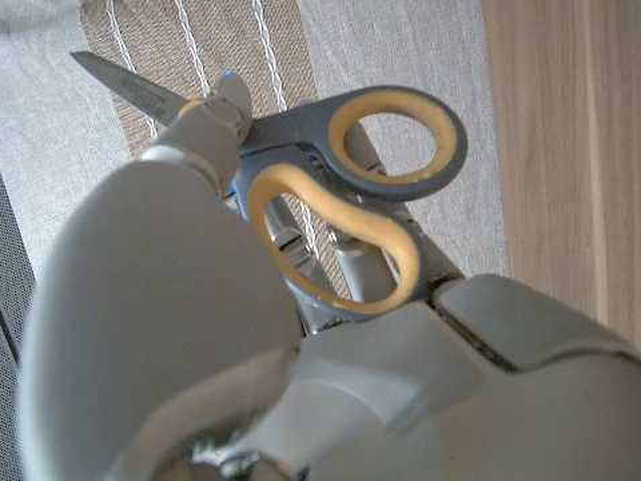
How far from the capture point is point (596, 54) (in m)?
0.246

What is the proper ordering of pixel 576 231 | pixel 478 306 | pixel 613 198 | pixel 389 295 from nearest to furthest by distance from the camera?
pixel 478 306 < pixel 389 295 < pixel 613 198 < pixel 576 231

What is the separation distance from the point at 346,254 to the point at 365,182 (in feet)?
0.080

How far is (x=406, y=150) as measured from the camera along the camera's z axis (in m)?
0.434

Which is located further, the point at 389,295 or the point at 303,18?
the point at 303,18

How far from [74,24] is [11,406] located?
123.4 cm

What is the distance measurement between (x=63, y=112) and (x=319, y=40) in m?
0.441

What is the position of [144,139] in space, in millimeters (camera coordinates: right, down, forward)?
(-289, -151, 464)

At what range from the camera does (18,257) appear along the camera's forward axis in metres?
1.059

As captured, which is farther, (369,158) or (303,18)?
(303,18)

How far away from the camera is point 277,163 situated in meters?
0.106

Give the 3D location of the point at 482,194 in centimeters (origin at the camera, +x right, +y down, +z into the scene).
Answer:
(22.2, -5.8, 43.8)

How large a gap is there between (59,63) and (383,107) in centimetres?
59.8

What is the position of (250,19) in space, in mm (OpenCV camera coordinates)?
(-101, -286, 417)

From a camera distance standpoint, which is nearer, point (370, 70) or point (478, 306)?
point (478, 306)

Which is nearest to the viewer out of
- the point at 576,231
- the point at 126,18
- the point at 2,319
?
the point at 576,231

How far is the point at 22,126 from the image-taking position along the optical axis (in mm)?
484

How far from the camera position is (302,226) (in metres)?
0.461

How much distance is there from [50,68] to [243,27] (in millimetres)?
335

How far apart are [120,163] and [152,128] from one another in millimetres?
83

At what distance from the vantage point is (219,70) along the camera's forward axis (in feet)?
1.420

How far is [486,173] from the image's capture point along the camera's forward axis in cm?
43.2

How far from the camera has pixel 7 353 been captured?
3.183 feet
